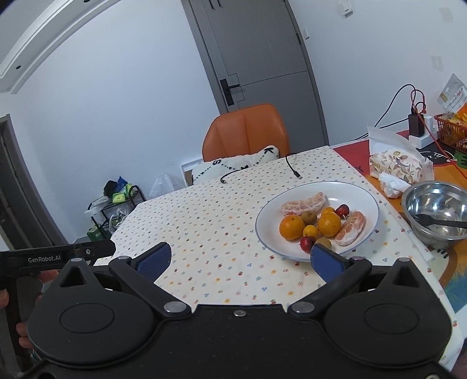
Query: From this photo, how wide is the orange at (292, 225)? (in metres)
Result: 0.039 m
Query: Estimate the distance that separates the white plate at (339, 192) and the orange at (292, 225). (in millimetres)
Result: 127 mm
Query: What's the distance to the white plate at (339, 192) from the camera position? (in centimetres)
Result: 38.4 cm
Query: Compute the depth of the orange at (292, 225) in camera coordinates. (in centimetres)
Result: 33.6 cm
